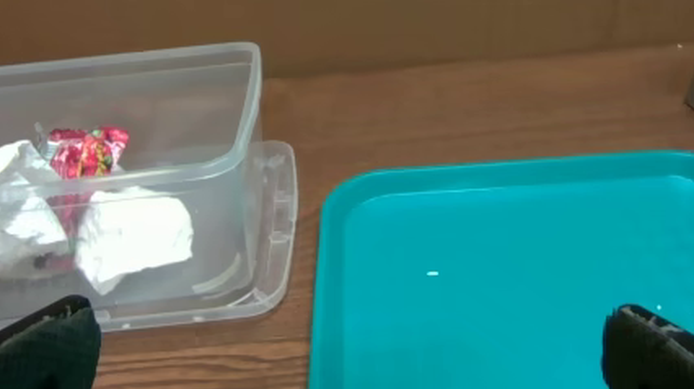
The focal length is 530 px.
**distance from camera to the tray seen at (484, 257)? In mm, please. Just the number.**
336

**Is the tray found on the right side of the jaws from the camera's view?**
yes

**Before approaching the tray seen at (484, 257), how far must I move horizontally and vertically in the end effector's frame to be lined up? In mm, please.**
right 83, then down 144

